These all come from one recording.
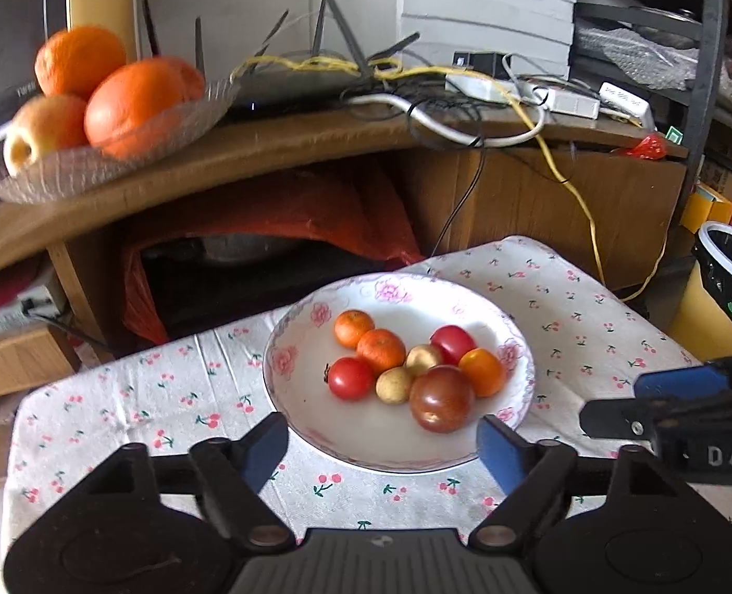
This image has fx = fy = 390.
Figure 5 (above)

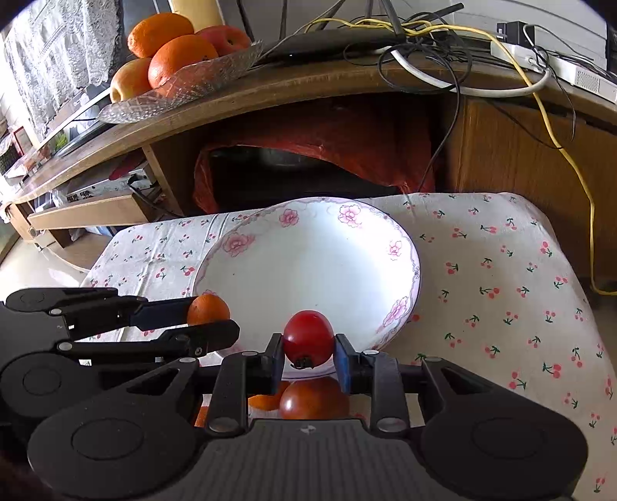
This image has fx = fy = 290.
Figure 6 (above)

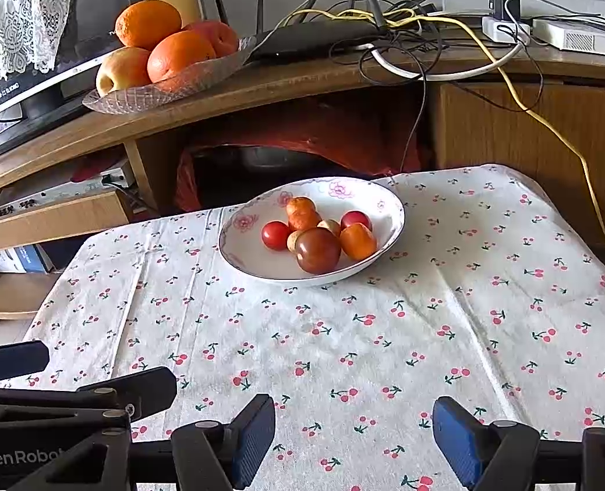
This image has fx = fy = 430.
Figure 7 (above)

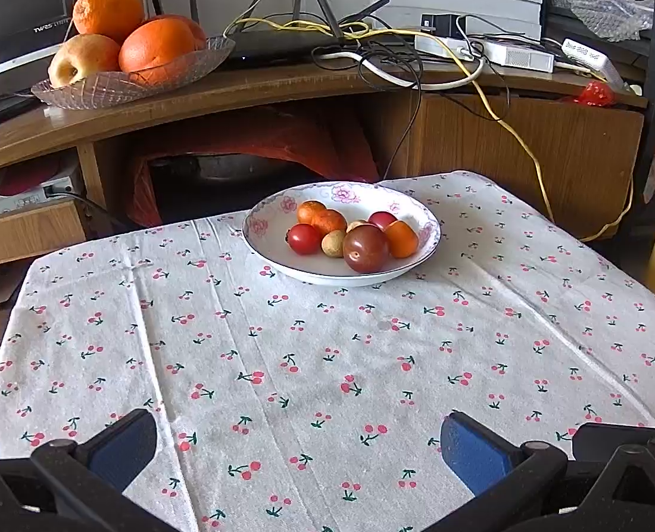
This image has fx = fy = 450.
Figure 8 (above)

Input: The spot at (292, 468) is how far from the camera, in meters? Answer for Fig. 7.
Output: The spot at (292, 468) lies at roughly 0.241 m from the camera.
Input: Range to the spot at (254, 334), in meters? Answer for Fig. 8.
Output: Along the camera's viewing axis, the spot at (254, 334) is 0.324 m out.
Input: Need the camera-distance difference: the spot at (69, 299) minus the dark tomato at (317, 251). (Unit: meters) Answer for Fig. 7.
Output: Subtracting the depth of the dark tomato at (317, 251) from that of the spot at (69, 299) gives 0.064 m.
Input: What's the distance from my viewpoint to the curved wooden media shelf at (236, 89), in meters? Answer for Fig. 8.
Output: From where the picture was taken, the curved wooden media shelf at (236, 89) is about 0.436 m away.
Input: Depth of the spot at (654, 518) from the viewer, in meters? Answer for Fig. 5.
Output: Seen from the camera, the spot at (654, 518) lies at a depth of 0.049 m.
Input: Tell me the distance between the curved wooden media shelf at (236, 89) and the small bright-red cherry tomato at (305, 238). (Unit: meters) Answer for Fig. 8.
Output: The segment joining the curved wooden media shelf at (236, 89) and the small bright-red cherry tomato at (305, 238) has a length of 0.184 m.
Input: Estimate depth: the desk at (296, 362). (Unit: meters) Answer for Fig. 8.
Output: The camera is separated from the desk at (296, 362) by 0.301 m.
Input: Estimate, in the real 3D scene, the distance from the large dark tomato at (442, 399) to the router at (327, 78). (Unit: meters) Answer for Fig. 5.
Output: The 3D distance between the large dark tomato at (442, 399) and the router at (327, 78) comes to 0.384 m.
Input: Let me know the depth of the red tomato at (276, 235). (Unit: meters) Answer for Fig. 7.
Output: The distance from the camera to the red tomato at (276, 235) is 0.419 m.
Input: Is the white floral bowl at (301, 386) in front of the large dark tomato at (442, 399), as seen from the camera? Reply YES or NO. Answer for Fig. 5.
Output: NO.
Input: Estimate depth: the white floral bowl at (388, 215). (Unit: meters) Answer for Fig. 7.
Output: Along the camera's viewing axis, the white floral bowl at (388, 215) is 0.417 m out.
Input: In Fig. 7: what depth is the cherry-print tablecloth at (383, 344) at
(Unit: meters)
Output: The cherry-print tablecloth at (383, 344) appears at a camera distance of 0.310 m.
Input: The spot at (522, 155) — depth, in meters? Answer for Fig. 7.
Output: From where the picture was taken, the spot at (522, 155) is about 0.482 m away.
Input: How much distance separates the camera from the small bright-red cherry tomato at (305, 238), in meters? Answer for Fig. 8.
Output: The z-distance from the camera to the small bright-red cherry tomato at (305, 238) is 0.396 m.
